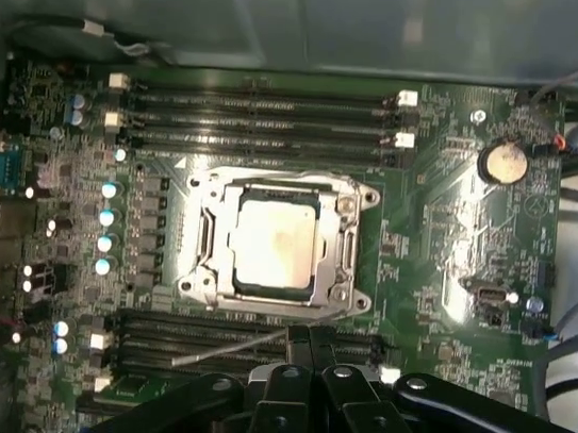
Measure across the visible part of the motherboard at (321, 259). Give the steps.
Actual size ≈ 28.8 cm
Endpoints: (21, 246), (553, 269)
Size in the image = √((553 - 21)² + (269 - 246)²) = 532 px
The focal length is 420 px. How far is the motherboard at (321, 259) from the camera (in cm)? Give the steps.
Depth = focal length · actual size / size in the image = 420 · 28.8 / 532 = 22.7 cm
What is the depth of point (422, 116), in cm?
22.4
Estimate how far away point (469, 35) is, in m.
0.17
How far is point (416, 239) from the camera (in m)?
0.22
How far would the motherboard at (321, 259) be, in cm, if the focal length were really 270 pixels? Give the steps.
Depth = focal length · actual size / size in the image = 270 · 28.8 / 532 = 14.6 cm
